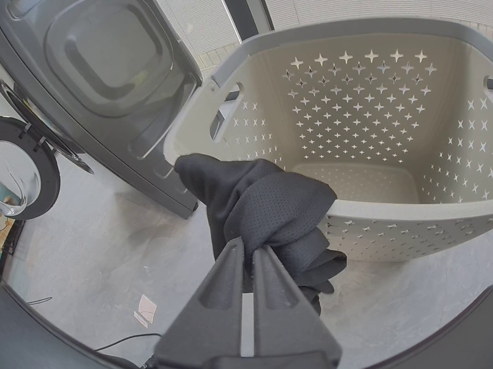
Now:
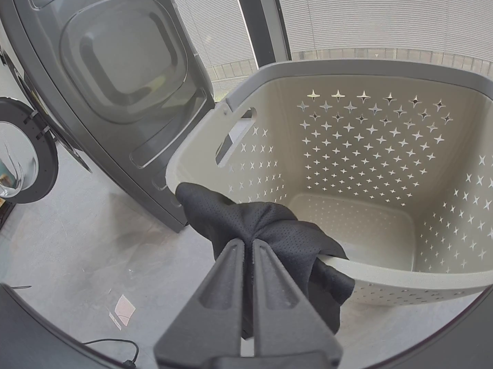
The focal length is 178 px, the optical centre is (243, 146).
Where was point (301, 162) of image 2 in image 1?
[295, 132]
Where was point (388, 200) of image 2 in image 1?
[385, 159]
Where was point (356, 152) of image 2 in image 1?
[347, 114]
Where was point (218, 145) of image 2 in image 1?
[210, 120]
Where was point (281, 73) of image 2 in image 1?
[263, 45]
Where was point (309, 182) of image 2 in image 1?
[306, 152]
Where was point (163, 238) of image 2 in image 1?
[172, 228]
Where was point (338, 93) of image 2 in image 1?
[320, 56]
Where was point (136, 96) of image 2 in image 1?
[126, 89]
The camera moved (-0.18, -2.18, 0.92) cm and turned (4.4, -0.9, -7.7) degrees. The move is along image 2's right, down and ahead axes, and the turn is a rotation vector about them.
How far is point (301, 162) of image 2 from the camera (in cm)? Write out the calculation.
Match in image 1: (295, 132)
Lens distortion: small
Corrected for the turn = (295, 132) rotated by (-4.4, 0.9, 7.7) degrees = (298, 153)
Shift in y = 153 - 162 = -9 px, too small to triangulate
Depth: about 38.5 cm
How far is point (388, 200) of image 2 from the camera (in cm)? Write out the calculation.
Match in image 1: (385, 159)
Lens distortion: too large to triangulate
Depth: about 32.5 cm
